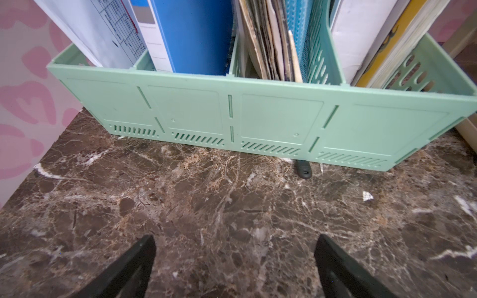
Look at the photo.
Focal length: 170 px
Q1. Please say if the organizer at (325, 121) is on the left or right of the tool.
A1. right

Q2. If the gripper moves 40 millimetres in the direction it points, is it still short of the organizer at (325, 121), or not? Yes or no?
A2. yes

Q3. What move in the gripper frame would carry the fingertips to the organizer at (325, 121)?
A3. right by 76 millimetres, up by 45 millimetres, forward by 68 millimetres

